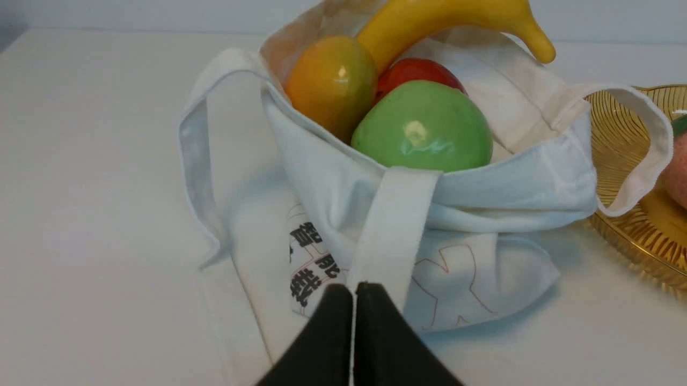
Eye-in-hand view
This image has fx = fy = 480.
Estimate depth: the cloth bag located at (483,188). roughly 0.220m
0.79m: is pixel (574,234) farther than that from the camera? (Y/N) N
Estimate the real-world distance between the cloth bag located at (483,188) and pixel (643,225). roughly 0.168m
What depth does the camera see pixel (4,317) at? roughly 0.255m
